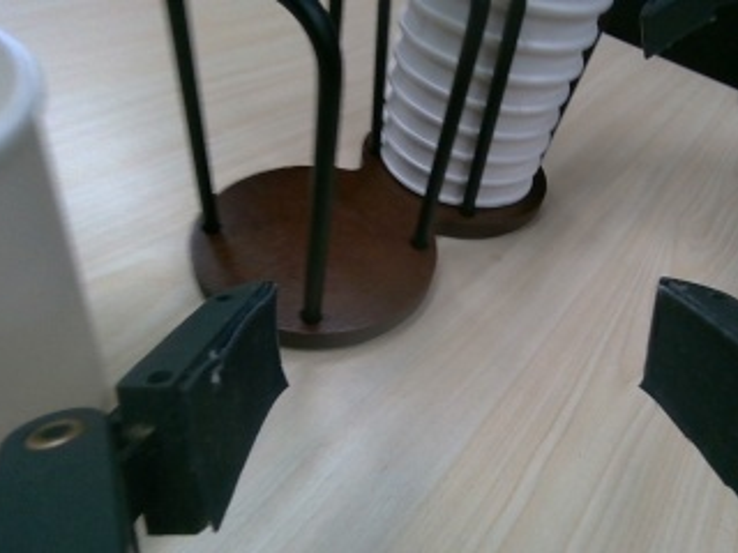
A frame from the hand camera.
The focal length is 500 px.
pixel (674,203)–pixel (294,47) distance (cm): 29
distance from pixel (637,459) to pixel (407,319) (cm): 11
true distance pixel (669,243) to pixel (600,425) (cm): 14
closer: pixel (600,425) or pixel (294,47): pixel (600,425)
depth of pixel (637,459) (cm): 18
